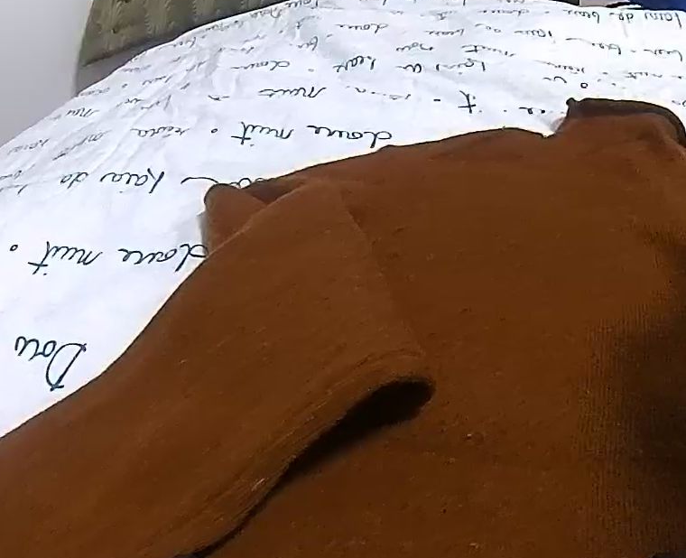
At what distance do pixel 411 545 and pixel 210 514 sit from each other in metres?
0.053

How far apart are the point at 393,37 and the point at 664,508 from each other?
48.5cm

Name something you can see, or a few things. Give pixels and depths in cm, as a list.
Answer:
- bed (217,161): 37.0 cm

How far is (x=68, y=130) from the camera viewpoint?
49.7 centimetres

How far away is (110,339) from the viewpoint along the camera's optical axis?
25.1 centimetres

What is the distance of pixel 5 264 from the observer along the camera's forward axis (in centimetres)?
29.5

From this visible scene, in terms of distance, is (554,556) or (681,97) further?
(681,97)

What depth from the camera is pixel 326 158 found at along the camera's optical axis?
36.6 cm

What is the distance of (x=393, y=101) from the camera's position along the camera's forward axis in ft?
1.407

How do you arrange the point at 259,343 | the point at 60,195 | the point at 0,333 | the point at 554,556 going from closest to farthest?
1. the point at 554,556
2. the point at 259,343
3. the point at 0,333
4. the point at 60,195

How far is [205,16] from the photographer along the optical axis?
1.001 m

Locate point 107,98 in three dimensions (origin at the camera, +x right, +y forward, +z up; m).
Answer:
(-0.208, 0.559, 0.164)

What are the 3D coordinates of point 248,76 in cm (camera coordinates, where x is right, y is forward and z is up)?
(-7.1, 48.4, 15.1)

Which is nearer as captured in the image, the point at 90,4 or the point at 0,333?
the point at 0,333

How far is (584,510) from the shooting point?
0.536 ft

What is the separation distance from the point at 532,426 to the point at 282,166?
21.9 cm

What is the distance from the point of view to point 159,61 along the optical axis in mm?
651

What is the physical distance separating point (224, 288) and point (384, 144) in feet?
0.602
